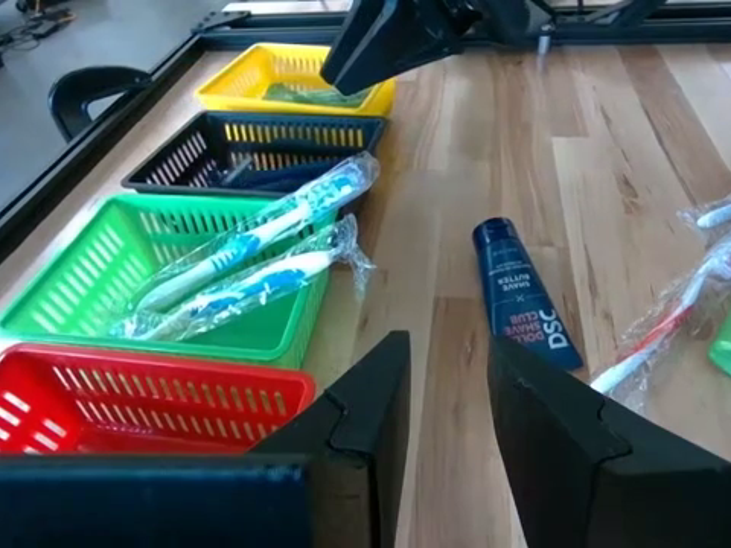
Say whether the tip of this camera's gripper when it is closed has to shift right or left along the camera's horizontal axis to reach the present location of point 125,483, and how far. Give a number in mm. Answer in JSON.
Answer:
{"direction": "left", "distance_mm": 36}

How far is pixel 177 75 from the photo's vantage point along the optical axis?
587 millimetres

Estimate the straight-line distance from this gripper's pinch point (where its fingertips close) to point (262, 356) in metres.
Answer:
0.125

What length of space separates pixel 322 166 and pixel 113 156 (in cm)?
22.4

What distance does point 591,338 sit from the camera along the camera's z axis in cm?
26.8

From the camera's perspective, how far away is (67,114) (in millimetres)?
513

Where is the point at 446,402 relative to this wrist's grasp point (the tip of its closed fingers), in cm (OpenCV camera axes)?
(2.4, 4.7, 14.5)

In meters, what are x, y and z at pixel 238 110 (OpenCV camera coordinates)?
(-0.102, -0.133, 0.411)

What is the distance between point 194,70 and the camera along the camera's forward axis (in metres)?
0.605

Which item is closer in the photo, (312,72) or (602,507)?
(602,507)

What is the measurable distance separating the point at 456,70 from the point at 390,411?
0.529 m

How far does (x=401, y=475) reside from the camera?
87mm

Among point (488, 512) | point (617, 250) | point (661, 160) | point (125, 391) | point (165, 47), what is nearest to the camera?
point (488, 512)

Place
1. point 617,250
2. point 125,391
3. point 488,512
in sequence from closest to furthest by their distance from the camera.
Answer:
point 488,512 → point 125,391 → point 617,250

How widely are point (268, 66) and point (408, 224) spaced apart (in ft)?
0.771

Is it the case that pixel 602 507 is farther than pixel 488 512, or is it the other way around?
pixel 488 512

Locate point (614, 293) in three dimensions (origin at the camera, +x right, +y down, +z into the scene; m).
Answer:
(0.152, 0.012, 0.289)

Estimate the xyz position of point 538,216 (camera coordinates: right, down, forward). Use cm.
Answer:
(12.5, -4.1, 34.7)

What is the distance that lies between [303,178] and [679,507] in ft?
1.167

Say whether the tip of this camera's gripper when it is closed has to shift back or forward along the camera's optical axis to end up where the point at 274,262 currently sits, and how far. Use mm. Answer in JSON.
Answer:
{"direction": "forward", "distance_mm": 140}

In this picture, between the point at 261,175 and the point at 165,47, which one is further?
the point at 165,47

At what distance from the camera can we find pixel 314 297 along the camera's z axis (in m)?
0.265

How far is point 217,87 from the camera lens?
1.396ft

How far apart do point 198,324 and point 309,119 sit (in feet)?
0.624

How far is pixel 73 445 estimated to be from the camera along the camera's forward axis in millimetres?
259

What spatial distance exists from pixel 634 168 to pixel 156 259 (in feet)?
1.184

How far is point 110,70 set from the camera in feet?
1.681
